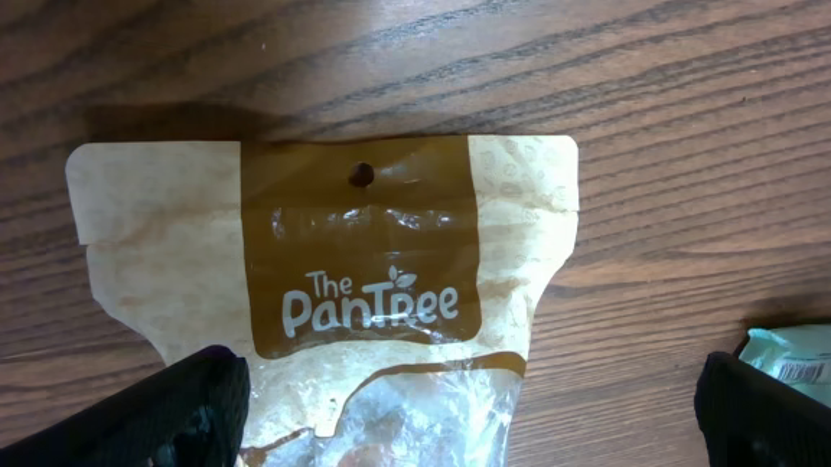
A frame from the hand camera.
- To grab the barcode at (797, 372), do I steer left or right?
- right
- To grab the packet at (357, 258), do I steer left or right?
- left
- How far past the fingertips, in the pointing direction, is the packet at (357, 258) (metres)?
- 0.047m
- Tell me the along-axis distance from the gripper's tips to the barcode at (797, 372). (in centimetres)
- 10.3cm
